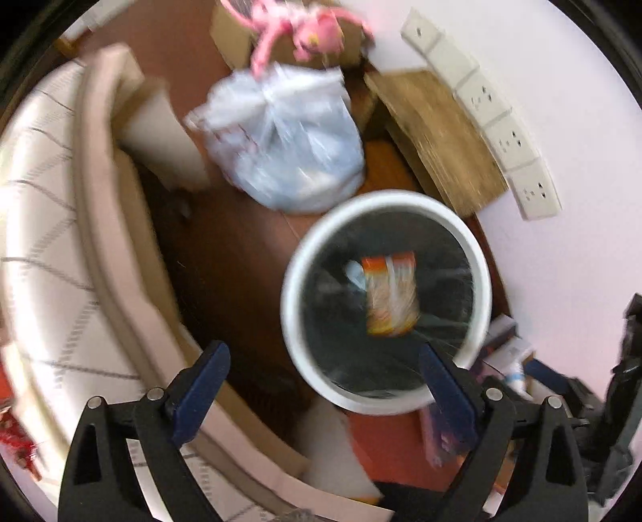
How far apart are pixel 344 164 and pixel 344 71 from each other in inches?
12.29

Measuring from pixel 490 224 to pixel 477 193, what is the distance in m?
0.16

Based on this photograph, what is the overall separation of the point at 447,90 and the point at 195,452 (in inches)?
23.07

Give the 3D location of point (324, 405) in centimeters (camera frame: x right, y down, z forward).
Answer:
(0.4, 25.0, 42.1)

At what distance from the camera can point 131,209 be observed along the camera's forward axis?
182 millimetres

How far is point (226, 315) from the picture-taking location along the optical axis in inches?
18.87

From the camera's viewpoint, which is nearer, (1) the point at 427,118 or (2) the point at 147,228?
(2) the point at 147,228

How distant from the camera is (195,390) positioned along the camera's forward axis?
0.233 feet

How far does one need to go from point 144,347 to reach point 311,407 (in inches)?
15.53

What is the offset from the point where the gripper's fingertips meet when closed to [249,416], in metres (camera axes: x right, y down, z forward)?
(-0.073, 0.108, 0.079)

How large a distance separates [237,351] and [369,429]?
374mm

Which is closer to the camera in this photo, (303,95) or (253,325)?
(303,95)

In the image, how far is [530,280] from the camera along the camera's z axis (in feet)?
1.23

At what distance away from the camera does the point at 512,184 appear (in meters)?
0.32

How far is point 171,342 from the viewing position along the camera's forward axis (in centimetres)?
16.5

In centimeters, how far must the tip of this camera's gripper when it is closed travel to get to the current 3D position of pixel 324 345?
20.9

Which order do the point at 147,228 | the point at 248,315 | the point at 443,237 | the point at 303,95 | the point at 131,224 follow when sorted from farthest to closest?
the point at 248,315 > the point at 303,95 > the point at 443,237 > the point at 147,228 > the point at 131,224

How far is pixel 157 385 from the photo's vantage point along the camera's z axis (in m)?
0.13

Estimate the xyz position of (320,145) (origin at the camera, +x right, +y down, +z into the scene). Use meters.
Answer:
(-0.003, -0.240, 0.418)

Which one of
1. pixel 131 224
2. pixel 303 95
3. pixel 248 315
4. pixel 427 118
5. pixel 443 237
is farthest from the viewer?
pixel 248 315

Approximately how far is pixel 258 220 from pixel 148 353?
0.39 meters

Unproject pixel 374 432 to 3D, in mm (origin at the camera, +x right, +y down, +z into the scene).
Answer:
(130, 401, 522)

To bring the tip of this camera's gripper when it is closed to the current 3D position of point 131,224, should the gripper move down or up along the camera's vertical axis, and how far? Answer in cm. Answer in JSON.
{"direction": "up", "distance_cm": 8.0}

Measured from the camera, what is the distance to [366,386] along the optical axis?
270 millimetres

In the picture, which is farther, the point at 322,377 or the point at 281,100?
the point at 281,100

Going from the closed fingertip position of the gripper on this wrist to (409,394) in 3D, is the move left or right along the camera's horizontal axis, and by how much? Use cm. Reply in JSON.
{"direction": "right", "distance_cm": 10.4}

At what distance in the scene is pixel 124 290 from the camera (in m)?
0.14
